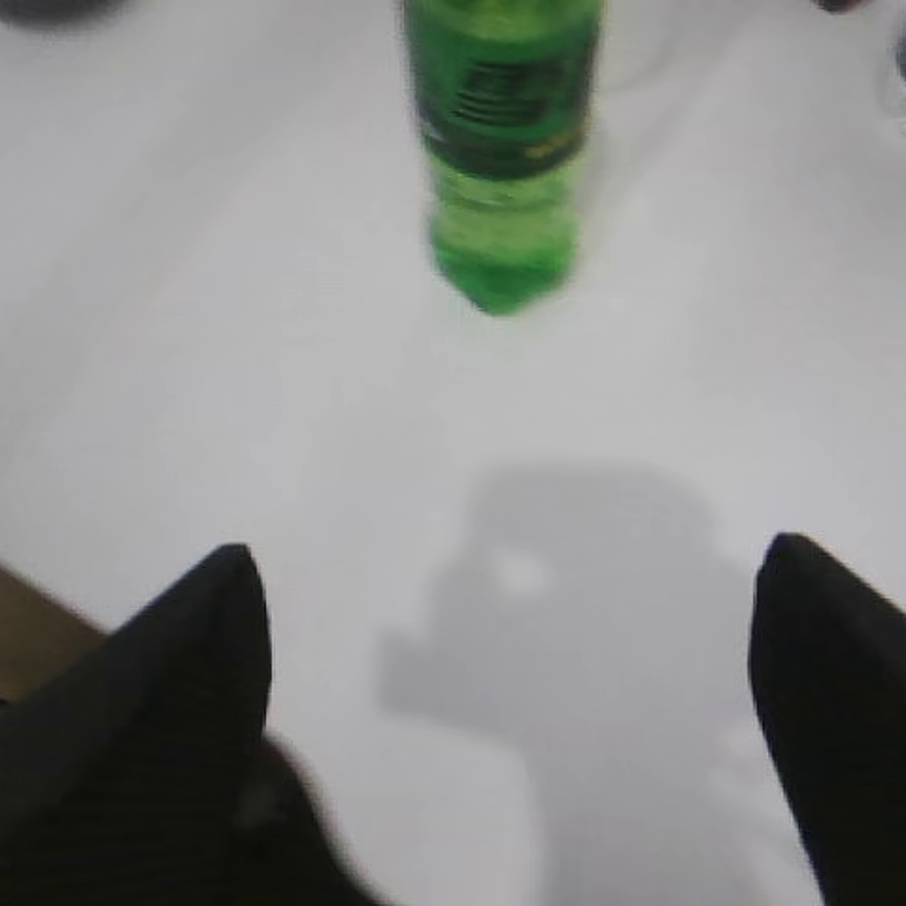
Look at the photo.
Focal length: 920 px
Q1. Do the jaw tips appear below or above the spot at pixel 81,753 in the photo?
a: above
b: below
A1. a

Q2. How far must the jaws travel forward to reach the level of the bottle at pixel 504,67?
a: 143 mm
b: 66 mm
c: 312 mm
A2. a

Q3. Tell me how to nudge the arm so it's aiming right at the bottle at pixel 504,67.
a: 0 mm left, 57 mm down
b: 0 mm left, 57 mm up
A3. b

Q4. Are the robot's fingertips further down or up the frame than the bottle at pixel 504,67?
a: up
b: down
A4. b

